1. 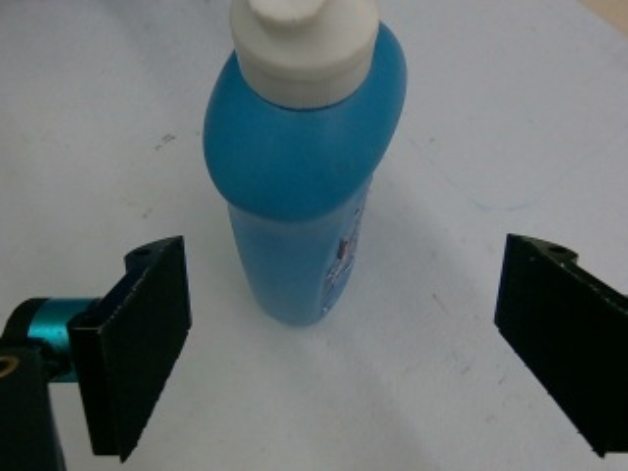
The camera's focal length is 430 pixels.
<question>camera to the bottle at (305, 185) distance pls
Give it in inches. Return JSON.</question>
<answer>{"answer_in": 4.3}</answer>
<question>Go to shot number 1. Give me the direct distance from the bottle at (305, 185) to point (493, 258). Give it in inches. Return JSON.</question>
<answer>{"answer_in": 8.0}</answer>
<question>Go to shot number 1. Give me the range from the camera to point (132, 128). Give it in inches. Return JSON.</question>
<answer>{"answer_in": 11.9}</answer>
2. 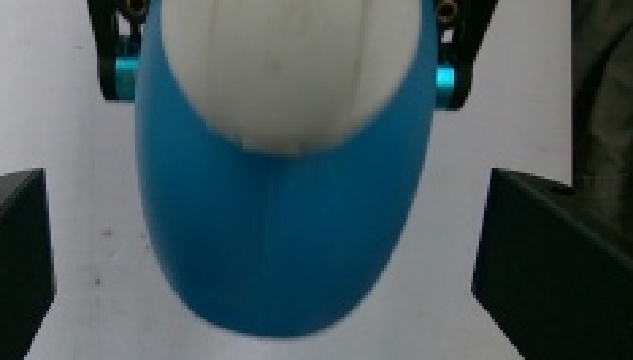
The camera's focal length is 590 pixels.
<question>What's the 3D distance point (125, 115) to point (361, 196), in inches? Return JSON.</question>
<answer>{"answer_in": 12.1}</answer>
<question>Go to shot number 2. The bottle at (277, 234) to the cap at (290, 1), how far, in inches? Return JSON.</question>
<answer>{"answer_in": 1.6}</answer>
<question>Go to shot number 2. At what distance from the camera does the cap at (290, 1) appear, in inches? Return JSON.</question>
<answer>{"answer_in": 2.8}</answer>
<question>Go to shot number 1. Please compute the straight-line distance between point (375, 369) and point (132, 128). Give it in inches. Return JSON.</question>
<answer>{"answer_in": 9.2}</answer>
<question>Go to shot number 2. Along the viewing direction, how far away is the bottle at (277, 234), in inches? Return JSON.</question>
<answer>{"answer_in": 3.8}</answer>
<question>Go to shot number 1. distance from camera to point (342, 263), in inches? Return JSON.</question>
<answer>{"answer_in": 7.3}</answer>
